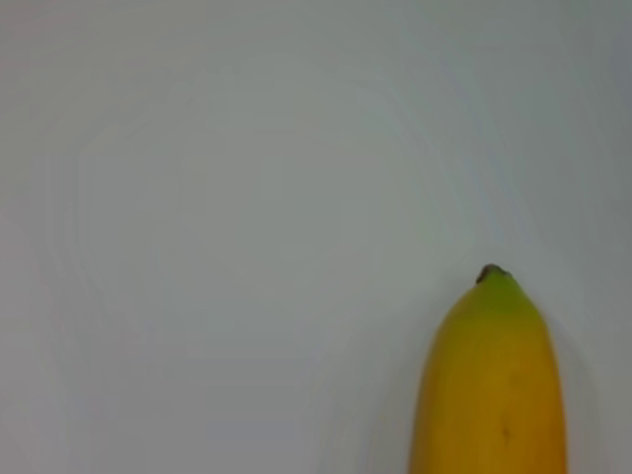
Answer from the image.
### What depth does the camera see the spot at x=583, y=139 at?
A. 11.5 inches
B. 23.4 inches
A. 11.5 inches

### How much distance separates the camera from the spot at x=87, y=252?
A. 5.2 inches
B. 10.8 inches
B. 10.8 inches

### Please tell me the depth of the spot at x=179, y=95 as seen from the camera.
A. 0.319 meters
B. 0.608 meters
A. 0.319 meters

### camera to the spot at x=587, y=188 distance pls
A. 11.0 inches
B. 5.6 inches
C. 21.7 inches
A. 11.0 inches

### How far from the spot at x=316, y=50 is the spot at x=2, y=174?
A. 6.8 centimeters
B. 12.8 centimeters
B. 12.8 centimeters

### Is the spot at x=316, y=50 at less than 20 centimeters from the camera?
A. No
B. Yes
A. No

